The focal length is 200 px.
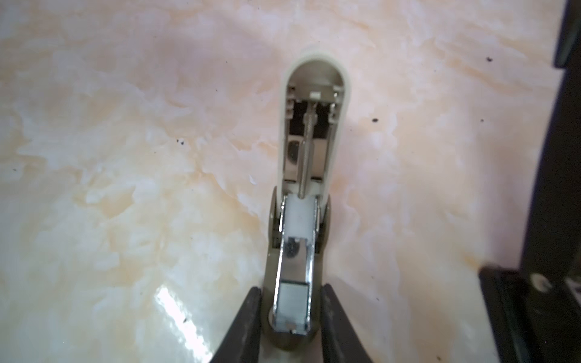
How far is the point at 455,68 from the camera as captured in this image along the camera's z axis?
157 millimetres

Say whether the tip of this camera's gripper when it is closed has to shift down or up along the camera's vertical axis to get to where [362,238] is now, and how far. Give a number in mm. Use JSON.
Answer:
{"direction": "up", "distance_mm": 22}

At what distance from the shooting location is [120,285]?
101 millimetres

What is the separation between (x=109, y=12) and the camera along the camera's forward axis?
179 mm

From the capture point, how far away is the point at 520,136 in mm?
134

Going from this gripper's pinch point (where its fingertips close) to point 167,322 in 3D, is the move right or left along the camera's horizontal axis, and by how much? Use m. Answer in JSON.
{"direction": "left", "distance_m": 0.056}

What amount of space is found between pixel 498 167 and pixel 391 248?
0.088 m

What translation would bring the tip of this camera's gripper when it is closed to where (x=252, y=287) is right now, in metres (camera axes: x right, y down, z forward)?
(-0.016, -0.005, -0.001)

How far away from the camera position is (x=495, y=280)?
96mm

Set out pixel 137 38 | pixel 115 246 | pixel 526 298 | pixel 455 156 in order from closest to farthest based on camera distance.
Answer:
pixel 526 298
pixel 115 246
pixel 455 156
pixel 137 38

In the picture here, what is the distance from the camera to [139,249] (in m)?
0.108

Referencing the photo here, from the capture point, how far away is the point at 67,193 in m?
0.119

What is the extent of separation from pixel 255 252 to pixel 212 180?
48mm

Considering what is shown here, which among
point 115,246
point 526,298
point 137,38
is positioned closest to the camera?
point 526,298

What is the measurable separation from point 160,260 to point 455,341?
14.8 centimetres

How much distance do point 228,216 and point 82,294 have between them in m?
0.077

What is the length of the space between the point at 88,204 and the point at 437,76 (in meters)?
0.246

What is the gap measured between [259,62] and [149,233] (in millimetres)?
133

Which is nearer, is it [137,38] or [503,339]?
[503,339]

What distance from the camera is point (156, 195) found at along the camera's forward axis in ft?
0.388

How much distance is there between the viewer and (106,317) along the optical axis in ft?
0.316

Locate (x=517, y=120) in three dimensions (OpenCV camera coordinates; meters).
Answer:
(0.157, -0.039, 0.139)

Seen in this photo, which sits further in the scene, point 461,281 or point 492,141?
point 492,141

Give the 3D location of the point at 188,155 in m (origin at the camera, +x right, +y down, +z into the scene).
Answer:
(-0.063, -0.015, 0.128)

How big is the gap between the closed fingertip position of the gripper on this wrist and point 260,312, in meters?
0.014

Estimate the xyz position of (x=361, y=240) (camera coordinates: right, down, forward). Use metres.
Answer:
(0.039, 0.030, 0.110)

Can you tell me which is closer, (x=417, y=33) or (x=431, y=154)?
(x=431, y=154)
